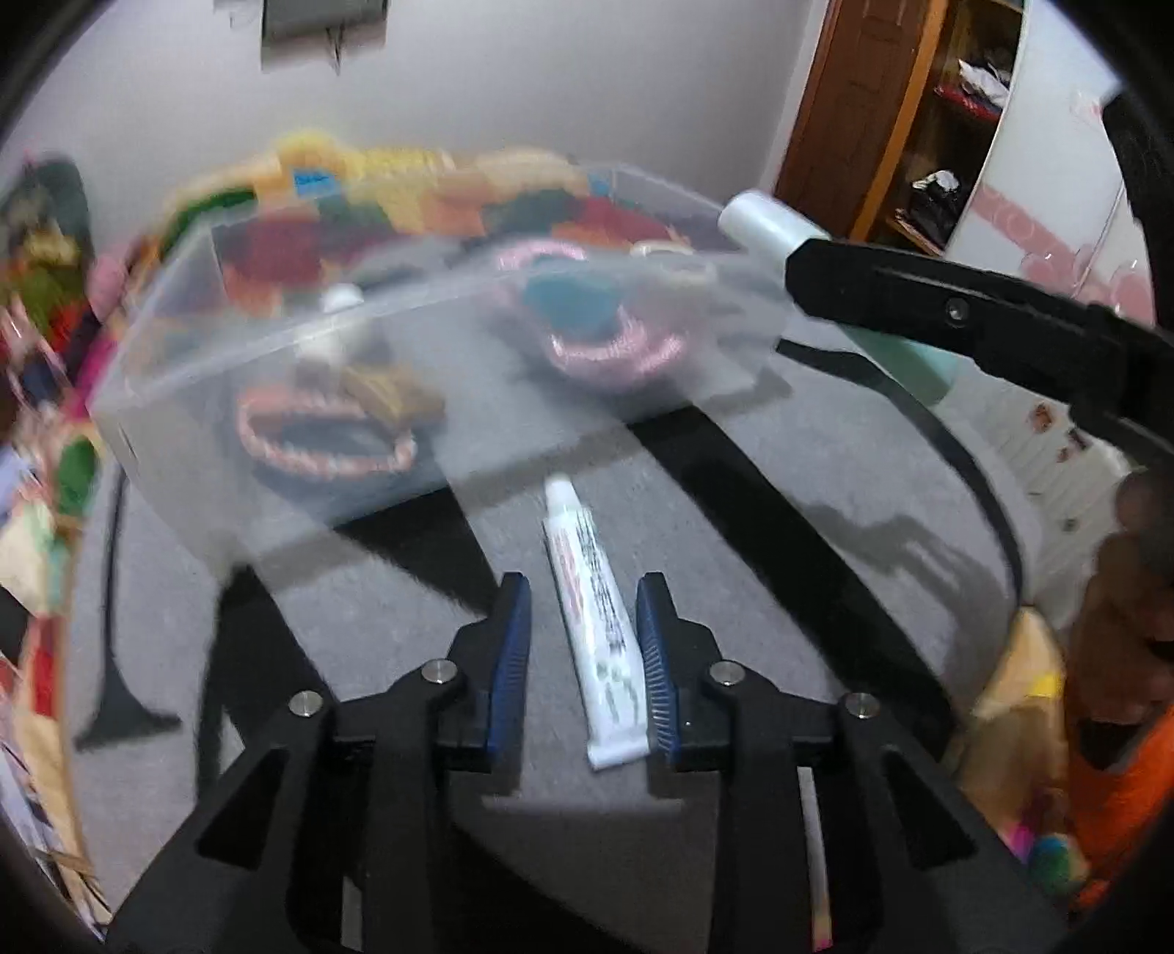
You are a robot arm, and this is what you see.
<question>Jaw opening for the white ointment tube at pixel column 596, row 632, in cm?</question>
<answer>Probably around 1.7 cm.</answer>
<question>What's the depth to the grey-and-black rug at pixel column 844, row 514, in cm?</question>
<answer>That's 16.3 cm.</answer>
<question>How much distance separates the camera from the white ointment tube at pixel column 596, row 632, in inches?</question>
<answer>About 4.4 in.</answer>
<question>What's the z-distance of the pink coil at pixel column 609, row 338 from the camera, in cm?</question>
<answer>That's 13.8 cm.</answer>
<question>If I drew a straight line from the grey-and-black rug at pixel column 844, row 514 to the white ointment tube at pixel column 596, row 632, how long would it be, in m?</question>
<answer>Estimated: 0.117 m.</answer>
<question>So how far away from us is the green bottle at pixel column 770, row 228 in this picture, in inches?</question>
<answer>I'd say 3.5 in.</answer>
